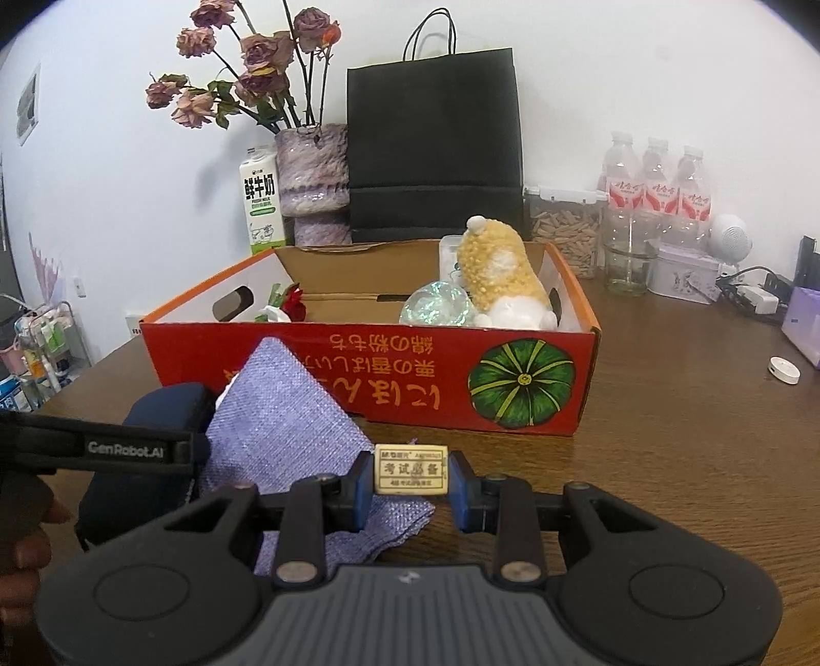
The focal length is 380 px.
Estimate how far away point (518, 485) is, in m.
0.092
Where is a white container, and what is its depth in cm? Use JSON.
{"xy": [684, 273], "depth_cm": 41.1}
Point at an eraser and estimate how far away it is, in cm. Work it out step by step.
Position in the image: (405, 468)
Opposite edges: (410, 495), (411, 444)
Span in pixels = √((411 - 410)² + (495 - 444)²) = 51 px
Actual span ≈ 1.8 cm
Distance from the camera = focal length · actual span / span in pixels = 380 · 1.8 / 51 = 13.4 cm
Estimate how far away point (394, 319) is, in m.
0.393
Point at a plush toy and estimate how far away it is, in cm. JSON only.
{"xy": [508, 294], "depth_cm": 26.8}
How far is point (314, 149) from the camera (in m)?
0.507
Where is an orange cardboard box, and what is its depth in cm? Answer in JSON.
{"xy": [385, 371], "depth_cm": 22.0}
